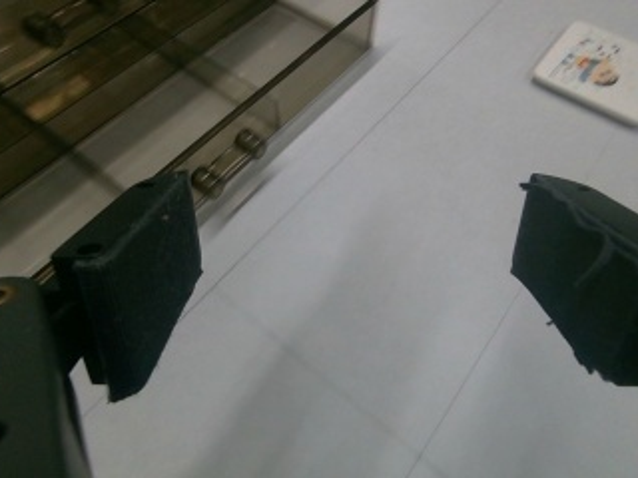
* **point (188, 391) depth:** 14.5 cm
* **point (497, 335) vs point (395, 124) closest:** point (497, 335)
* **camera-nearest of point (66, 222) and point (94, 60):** point (66, 222)
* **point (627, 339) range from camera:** 6.8 cm
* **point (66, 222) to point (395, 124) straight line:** 14.8 cm
